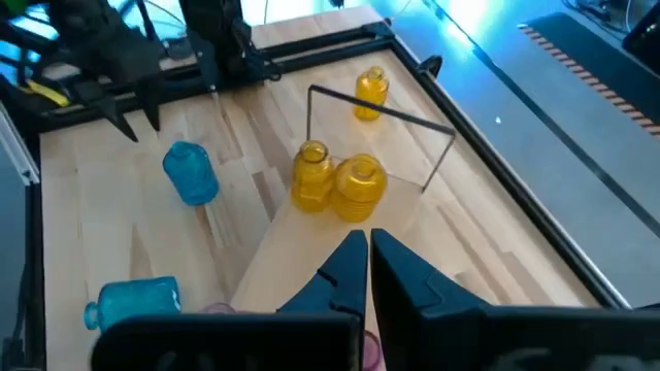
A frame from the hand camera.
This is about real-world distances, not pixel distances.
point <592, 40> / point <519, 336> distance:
315.3 centimetres
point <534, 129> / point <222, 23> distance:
187.3 centimetres
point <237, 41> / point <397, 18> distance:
210.9 centimetres
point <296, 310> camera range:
5.8 centimetres
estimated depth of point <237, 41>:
62.9 centimetres
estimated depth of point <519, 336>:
3.5 centimetres
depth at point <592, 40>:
238.4 centimetres
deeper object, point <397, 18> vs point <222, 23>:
Point <397, 18>
